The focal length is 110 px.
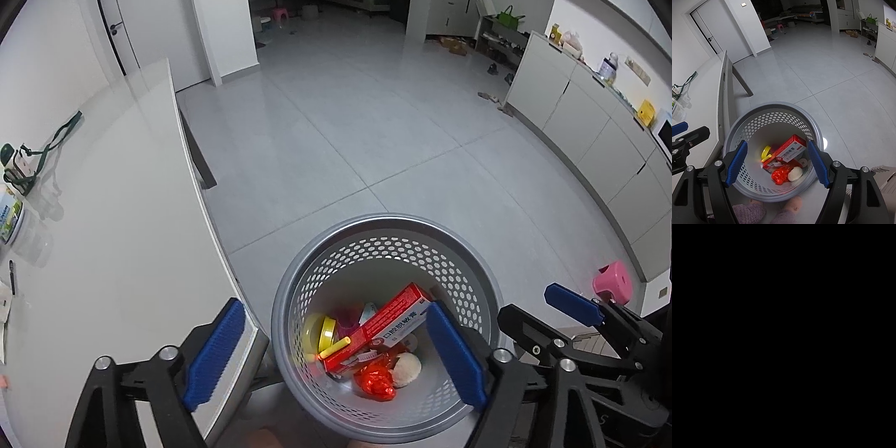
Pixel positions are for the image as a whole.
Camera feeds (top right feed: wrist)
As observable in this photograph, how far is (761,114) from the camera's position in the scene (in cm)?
33.2

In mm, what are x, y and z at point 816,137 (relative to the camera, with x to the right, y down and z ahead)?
(72, 55, 224)

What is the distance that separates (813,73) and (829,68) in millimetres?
275

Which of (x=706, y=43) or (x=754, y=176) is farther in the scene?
(x=706, y=43)

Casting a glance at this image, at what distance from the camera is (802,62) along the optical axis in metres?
1.601

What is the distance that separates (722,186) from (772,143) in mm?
406

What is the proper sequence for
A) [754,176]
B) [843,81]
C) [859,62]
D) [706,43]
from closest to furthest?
[754,176] < [843,81] < [859,62] < [706,43]

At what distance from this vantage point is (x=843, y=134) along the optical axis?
34.31 inches

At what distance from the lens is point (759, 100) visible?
1344 mm

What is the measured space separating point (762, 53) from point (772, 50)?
23.8cm

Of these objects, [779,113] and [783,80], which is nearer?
[779,113]

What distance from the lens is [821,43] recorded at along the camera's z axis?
6.183 ft

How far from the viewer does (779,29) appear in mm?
3183

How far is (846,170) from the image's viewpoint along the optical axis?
0.067 metres

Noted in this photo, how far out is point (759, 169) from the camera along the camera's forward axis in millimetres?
389

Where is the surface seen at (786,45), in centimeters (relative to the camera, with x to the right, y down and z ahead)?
(8.4, -153.8, 212.3)

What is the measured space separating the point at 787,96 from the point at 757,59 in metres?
1.376

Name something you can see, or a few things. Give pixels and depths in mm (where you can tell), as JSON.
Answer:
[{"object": "grey perforated bin", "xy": [774, 107], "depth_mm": 314}, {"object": "crumpled red wrapper", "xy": [779, 175], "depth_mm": 346}, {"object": "yellow lid", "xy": [766, 150], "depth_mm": 435}, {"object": "white table", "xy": [704, 96], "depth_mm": 414}, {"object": "green-strapped bottle", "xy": [673, 89]}, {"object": "red toothpaste box", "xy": [791, 150], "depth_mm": 339}]
